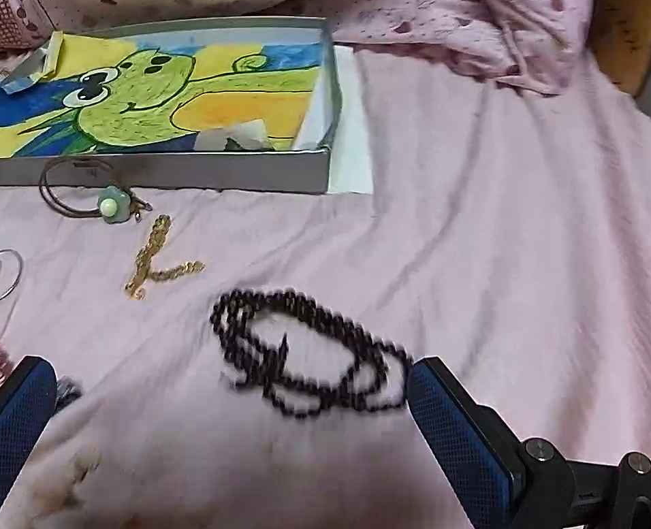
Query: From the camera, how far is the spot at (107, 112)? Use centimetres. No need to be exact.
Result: Approx. 33 centimetres.
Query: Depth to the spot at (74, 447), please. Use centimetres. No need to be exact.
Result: Approx. 15 centimetres.
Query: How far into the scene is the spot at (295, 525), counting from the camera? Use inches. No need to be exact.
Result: Approx. 6 inches.
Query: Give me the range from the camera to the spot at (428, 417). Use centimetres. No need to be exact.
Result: Approx. 10 centimetres.
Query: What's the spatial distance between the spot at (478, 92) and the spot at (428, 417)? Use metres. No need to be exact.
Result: Approx. 0.35 metres.
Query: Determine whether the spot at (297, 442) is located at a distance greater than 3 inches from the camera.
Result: Yes.
